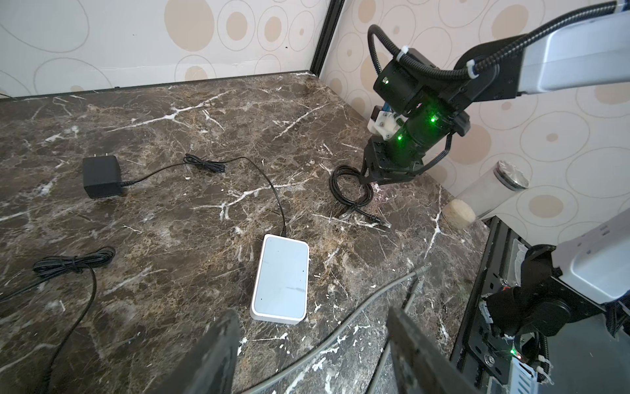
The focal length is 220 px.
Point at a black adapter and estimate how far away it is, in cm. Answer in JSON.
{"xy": [101, 168], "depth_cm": 29.7}
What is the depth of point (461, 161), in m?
0.623
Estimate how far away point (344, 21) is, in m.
0.700
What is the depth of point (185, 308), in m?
0.261
